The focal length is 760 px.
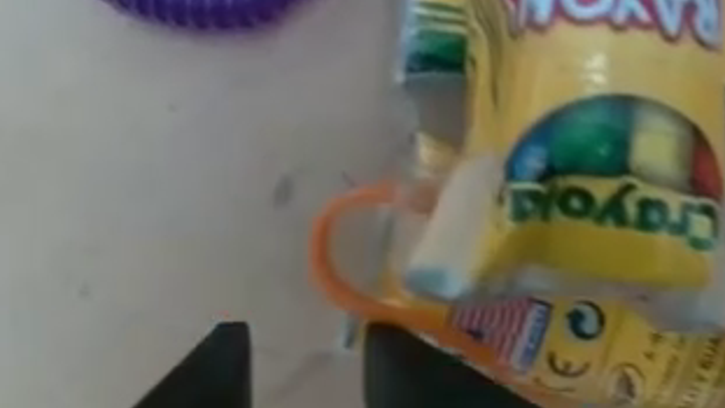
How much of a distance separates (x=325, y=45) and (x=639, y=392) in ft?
0.24

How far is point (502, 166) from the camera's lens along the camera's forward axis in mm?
85

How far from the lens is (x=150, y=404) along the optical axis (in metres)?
0.07

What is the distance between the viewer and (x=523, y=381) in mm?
122

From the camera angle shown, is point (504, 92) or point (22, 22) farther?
point (22, 22)

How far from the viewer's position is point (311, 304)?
0.432ft

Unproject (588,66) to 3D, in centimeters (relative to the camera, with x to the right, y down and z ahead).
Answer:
(2.3, -1.4, 8.3)

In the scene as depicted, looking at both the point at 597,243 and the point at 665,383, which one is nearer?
the point at 597,243

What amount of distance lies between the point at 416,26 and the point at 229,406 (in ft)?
0.21

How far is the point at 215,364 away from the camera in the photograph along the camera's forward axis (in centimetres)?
8.7

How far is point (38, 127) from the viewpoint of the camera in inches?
4.98

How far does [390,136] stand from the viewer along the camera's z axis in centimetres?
13.2

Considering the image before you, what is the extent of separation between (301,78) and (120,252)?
0.04 m

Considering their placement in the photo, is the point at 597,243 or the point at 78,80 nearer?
the point at 597,243

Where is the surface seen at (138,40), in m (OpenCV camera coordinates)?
(-0.039, -0.029, 0.128)

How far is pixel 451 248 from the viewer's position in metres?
0.09

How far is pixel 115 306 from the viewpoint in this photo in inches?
5.06

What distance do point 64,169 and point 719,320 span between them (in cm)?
10.0

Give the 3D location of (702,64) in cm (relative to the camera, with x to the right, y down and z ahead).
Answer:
(3.5, -1.5, 8.6)
